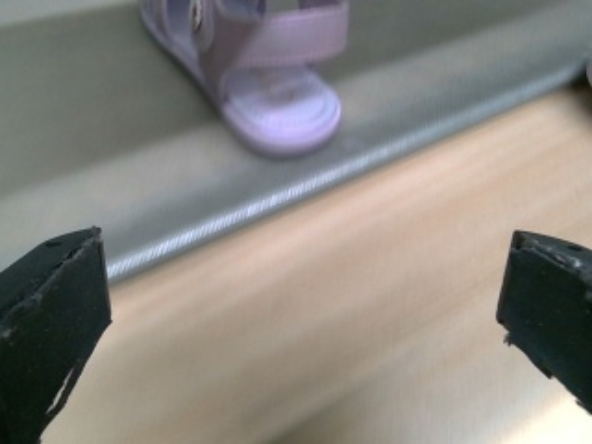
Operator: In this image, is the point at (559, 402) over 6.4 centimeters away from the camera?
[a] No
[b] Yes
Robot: [b]
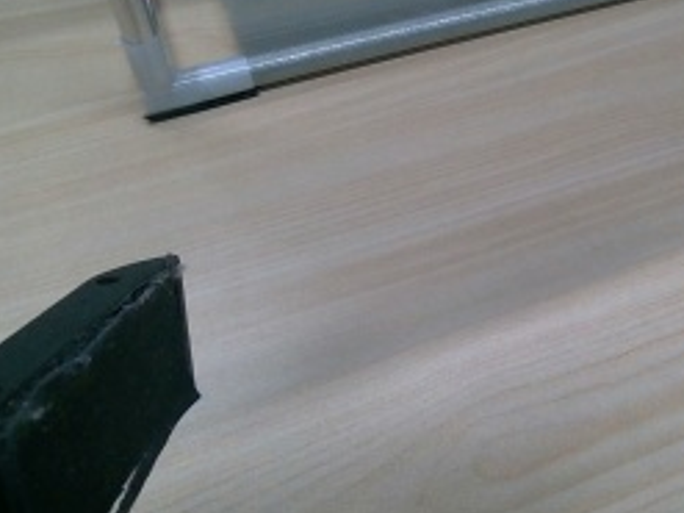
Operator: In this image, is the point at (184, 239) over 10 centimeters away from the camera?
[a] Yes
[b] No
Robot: [a]
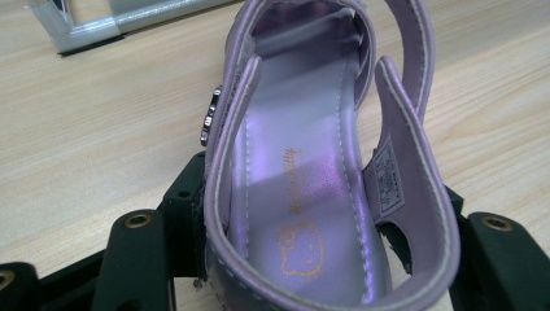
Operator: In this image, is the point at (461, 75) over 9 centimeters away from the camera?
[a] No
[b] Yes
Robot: [b]
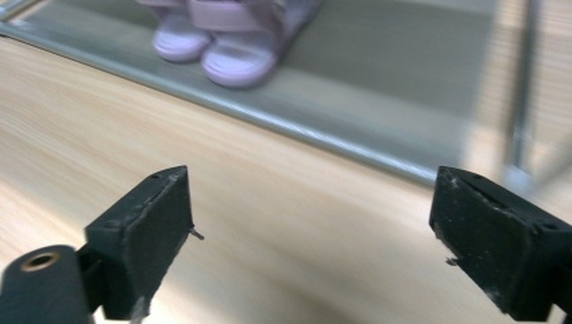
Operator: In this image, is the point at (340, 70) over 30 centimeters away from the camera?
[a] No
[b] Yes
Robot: [a]
